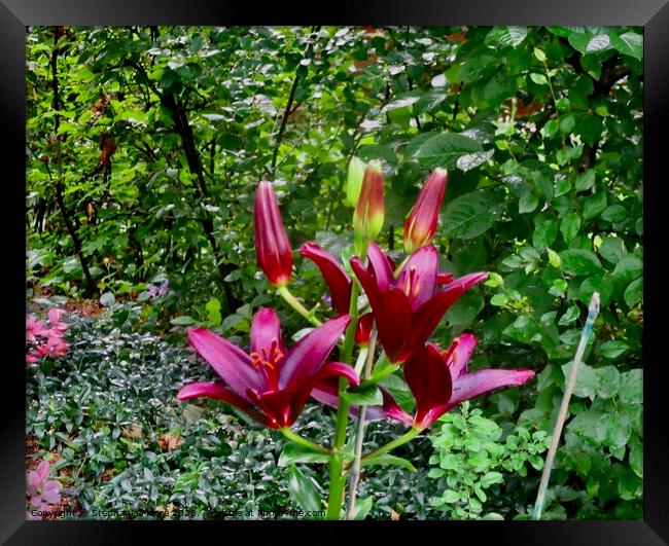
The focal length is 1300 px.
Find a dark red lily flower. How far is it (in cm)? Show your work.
Pixel: (435, 383)
Edge pixels: (316, 399), (530, 370)
Size in pixels = √((530 - 316)² + (399 - 370)²) = 216 px
True size ≈ 16.1 cm
Depth = focal length · true size / size in pixels = 1300 · 16.1 / 216 = 96.9 cm
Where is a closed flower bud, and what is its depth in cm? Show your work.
Pixel: (271, 238)
Edge pixels: (261, 182), (280, 286)
Size in pixels = √((280 - 261)² + (286 - 182)²) = 106 px
True size ≈ 7.8 cm
Depth = focal length · true size / size in pixels = 1300 · 7.8 / 106 = 95.7 cm
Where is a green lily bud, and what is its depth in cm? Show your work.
Pixel: (370, 204)
Edge pixels: (365, 240), (375, 161)
Size in pixels = √((375 - 365)² + (240 - 161)²) = 80 px
True size ≈ 5.6 cm
Depth = focal length · true size / size in pixels = 1300 · 5.6 / 80 = 91.0 cm
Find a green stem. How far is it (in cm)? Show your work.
Pixel: (342, 410)
Edge pixels: (331, 517), (366, 242)
Size in pixels = √((366 - 331)² + (517 - 242)²) = 277 px
True size ≈ 21.2 cm
Depth = focal length · true size / size in pixels = 1300 · 21.2 / 277 = 99.5 cm
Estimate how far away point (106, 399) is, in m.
1.35
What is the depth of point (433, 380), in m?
0.96
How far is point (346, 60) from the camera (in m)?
1.39
